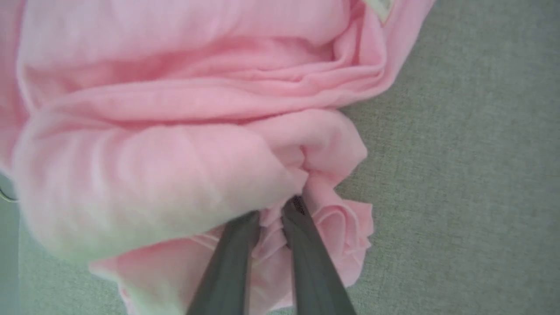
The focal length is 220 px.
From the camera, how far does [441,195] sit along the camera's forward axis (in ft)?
0.405

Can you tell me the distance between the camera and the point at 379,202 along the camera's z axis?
0.125m

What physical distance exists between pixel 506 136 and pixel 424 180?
60mm

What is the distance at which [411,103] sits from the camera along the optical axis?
0.130m

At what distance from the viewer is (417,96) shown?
130 mm

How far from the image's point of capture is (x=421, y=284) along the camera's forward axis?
12.0 cm

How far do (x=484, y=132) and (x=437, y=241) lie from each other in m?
0.071

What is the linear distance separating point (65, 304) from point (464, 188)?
0.285m

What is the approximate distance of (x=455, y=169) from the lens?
4.90 inches

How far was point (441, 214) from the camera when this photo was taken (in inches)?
4.82

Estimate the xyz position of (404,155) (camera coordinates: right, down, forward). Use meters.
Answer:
(0.074, 0.002, 0.127)

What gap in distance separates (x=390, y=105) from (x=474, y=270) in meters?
0.107

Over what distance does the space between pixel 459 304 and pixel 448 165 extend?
0.263 feet

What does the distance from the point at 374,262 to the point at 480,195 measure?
0.074 m

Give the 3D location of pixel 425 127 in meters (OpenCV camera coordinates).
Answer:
(0.088, -0.015, 0.128)

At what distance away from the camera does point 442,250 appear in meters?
0.121

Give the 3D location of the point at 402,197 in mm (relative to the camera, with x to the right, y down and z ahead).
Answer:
(72, 26, 124)

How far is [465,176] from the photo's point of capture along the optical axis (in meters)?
0.124
